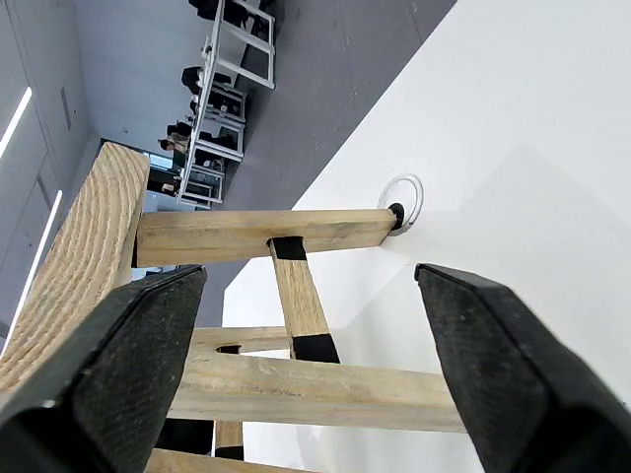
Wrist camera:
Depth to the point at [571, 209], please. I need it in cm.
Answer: It's about 17.6cm away.
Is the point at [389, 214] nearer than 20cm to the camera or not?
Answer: No
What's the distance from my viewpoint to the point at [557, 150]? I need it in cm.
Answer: Around 18.7cm.
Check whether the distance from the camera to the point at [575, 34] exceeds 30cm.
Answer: No
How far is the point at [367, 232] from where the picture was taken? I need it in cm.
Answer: About 28.9cm from the camera.
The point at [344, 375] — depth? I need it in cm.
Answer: Estimated at 13.9cm.
